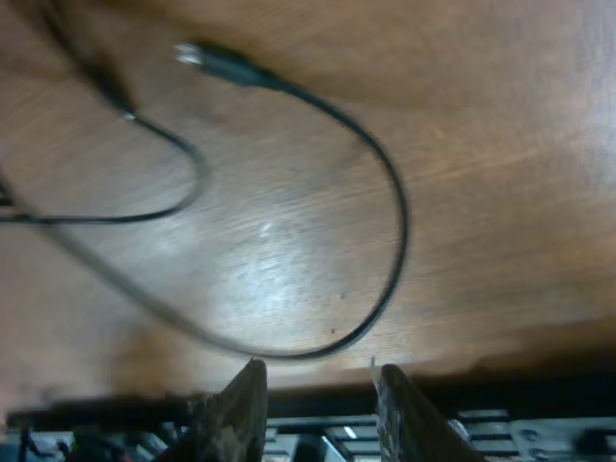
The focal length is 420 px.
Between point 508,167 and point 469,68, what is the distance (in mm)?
44

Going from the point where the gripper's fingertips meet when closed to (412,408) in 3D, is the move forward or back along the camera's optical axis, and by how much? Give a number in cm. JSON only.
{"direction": "back", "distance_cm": 2.5}

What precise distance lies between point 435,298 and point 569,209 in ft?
0.26

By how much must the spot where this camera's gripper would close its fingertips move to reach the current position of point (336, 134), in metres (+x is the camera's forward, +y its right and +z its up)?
(0.084, 0.009, 0.076)

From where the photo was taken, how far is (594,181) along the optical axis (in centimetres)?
15.9

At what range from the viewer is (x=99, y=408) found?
0.45 metres

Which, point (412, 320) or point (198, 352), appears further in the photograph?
point (198, 352)

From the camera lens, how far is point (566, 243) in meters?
0.18

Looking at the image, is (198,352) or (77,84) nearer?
(77,84)

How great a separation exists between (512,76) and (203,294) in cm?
21.5

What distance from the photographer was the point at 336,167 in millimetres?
189

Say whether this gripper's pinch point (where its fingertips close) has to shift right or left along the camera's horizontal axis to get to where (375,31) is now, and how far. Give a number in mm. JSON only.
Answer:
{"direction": "right", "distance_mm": 21}

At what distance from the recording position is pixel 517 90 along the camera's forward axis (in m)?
0.15

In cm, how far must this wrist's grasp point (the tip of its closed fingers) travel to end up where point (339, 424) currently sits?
22.1

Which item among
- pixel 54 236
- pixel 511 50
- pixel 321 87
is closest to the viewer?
pixel 511 50

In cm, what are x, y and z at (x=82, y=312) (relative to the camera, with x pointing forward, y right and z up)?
(33.3, -17.6, -6.4)

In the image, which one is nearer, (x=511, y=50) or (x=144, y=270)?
(x=511, y=50)

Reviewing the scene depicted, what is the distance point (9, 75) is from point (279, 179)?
14.3 centimetres

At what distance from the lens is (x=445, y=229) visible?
0.19m

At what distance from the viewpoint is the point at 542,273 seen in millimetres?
192

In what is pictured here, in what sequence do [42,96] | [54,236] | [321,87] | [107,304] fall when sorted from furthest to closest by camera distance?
[107,304] → [54,236] → [42,96] → [321,87]

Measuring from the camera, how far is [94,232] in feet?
0.88

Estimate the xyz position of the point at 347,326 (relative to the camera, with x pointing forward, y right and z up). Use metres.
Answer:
(0.255, 0.024, -0.059)

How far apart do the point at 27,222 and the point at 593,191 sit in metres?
0.32

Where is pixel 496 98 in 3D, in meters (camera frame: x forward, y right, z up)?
(0.151, 0.070, 0.049)

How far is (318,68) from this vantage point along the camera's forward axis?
16.4 centimetres

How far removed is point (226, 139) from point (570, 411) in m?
0.23
